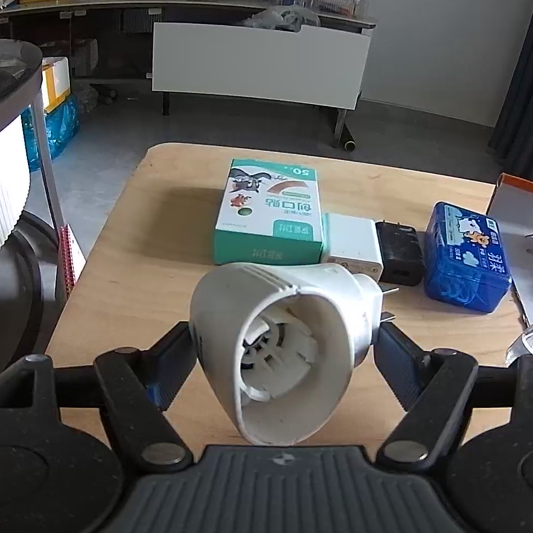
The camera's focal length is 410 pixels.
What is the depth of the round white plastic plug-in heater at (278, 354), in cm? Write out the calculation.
Real size ≈ 4.9 cm
Endpoints: (198, 354), (366, 354)
Apparent size = 366 - 198 = 168 px
Distance from the camera = focal length * real size / apparent size = 410 * 4.9 / 168 = 12.0 cm
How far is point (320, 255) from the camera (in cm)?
25.6
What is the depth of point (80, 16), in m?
1.01
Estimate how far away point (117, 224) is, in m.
0.29
